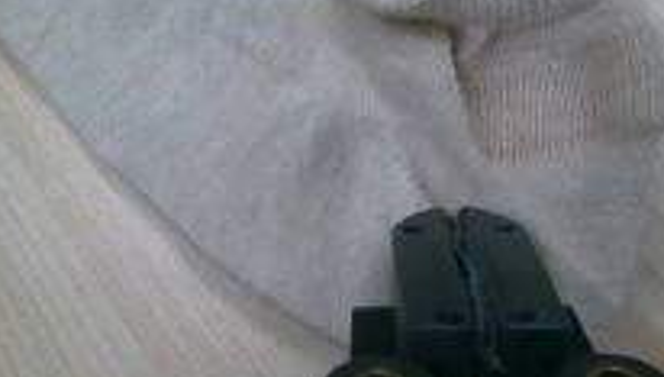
Could you work out the distance between the spot at pixel 327,111 and the spot at pixel 643,62? Give it in cm.
Answer:
Best guess: 5.4 cm.
Estimate the distance that separates the spot at pixel 636,117 and the spot at pixel 227,240. Give it in cm.
Answer:
I'd say 7.2 cm.
As seen in the photo, which lies farther from the camera: the spot at pixel 127,49 or the spot at pixel 614,156?
Answer:
That's the spot at pixel 127,49.
Taking depth into account, what's the distance between the spot at pixel 578,172 and the spot at pixel 614,156? Give it in cm.
Answer:
I'd say 0.6 cm.
distance from camera to the spot at pixel 636,117? Give it in cm.
Answer:
The spot at pixel 636,117 sits about 11.1 cm away.
distance camera the spot at pixel 578,172
Give it in cm.
Answer:
The camera is 11.2 cm from the spot at pixel 578,172.
